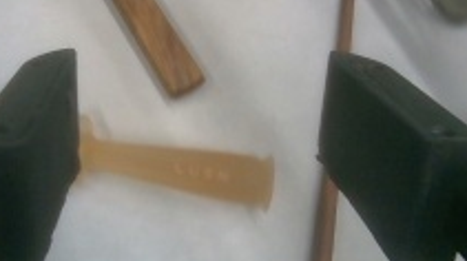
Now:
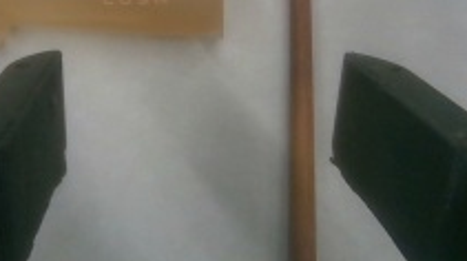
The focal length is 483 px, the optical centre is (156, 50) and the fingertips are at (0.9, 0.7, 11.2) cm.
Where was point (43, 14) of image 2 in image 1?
[121, 166]
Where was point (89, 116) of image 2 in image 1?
[145, 254]
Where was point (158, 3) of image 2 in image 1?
[220, 179]
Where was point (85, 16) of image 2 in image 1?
[157, 176]
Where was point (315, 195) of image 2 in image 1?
out of view
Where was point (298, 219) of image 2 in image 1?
out of view
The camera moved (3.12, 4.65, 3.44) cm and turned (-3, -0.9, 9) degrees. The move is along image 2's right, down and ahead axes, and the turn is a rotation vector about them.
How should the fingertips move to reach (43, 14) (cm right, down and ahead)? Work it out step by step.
In image 1: (121, 166)
Lens distortion: small
With the camera's turn undone = (121, 166) rotated by (3, 0.9, -9) degrees = (145, 143)
Parallax in y = 143 − 14 = 129 px
Pixels from centre = 143 − 50 = 93 px
Depth = (focal length × move down − pixels from centre × move ahead) / parallax = (483 × 4.65 − 93 × 3.44) / 129 = (2245.95 − 319.92) / 129 = 1926.03 / 129 = 14.9 cm
Right of the camera = (x − centre x) × depth / focal length = (43 − 156) × 14.9 / 483 = -3.5 cm
Down from the camera = (y − centre y) × depth / focal length = (14 − 50) × 14.9 / 483 = -1.1 cm
From the fingertips = (right, down, depth) − fingertips = (-3.5, -1.1, 14.9) − (0.9, 0.7, 11.2) = (-4.4, -1.8, 3.7) cm
Is that point where the fingertips would close? no
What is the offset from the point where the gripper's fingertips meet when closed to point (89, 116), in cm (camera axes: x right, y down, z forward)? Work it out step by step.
In image 1: (145, 254)
Lens distortion: small
With the camera's turn undone = (145, 254) rotated by (3, 0.9, -9) degrees = (182, 224)
Parallax in y = 224 − 116 = 108 px
Pixels from centre = 224 − 50 = 174 px
Depth = (focal length × move down − pixels from centre × move ahead) / parallax = (483 × 4.65 − 174 × 3.44) / 108 = (2245.95 − 598.56) / 108 = 1647.39 / 108 = 15.3 cm
Right of the camera = (x − centre x) × depth / focal length = (89 − 156) × 15.3 / 483 = -2.1 cm
Down from the camera = (y − centre y) × depth / focal length = (116 − 50) × 15.3 / 483 = 2.1 cm
From the fingertips = (right, down, depth) − fingertips = (-2.1, 2.1, 15.3) − (0.9, 0.7, 11.2) = (-3.0, 1.4, 4.1) cm
Is that point where the fingertips would close? no
